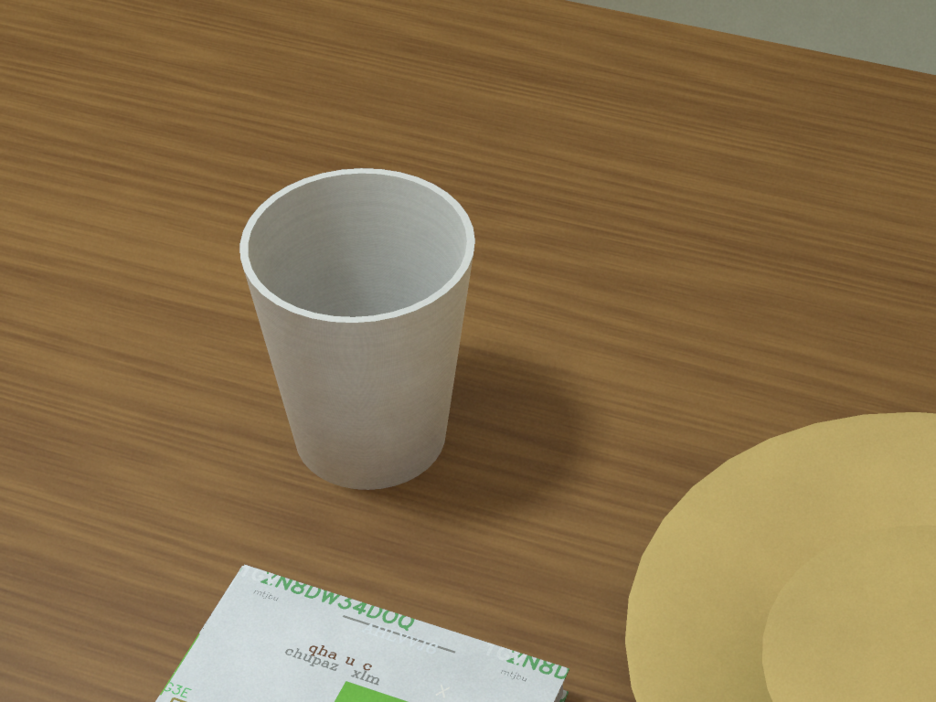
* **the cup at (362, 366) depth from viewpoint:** 77 centimetres.
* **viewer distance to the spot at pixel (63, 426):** 86 centimetres.
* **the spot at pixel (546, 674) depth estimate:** 74 centimetres.
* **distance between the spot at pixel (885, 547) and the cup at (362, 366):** 21 centimetres.
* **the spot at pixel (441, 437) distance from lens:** 84 centimetres.
